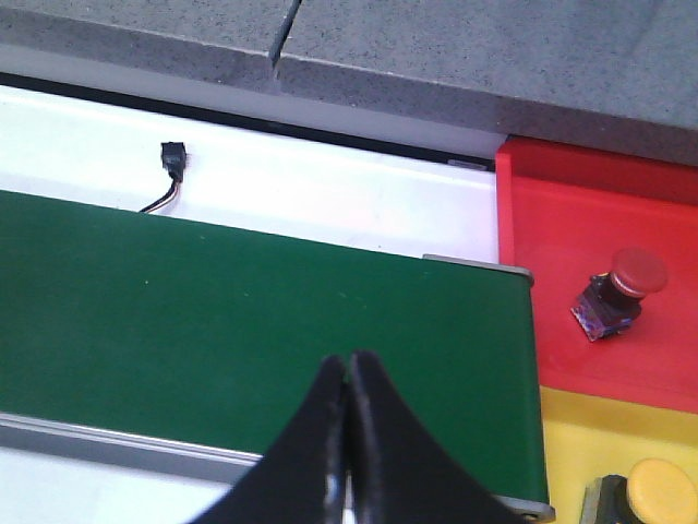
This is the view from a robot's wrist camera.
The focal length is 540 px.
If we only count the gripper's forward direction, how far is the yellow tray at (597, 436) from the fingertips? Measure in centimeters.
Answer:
21.3 centimeters
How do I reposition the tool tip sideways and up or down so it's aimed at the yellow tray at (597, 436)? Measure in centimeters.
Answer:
right: 17.2 centimeters and down: 18.5 centimeters
